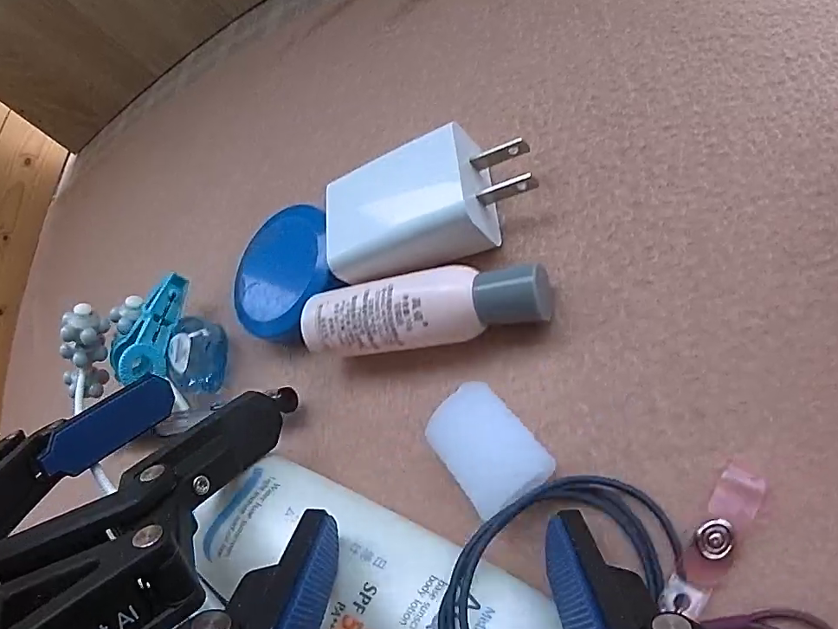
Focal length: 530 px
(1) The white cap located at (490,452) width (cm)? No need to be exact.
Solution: around 2 centimeters
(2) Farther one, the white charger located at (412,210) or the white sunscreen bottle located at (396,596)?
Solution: the white charger
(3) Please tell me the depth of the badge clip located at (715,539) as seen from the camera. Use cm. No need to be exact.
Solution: around 10 centimeters
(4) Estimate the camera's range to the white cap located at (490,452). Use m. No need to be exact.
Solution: around 0.12 meters
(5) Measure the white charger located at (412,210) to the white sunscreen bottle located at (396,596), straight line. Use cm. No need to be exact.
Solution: around 10 centimeters
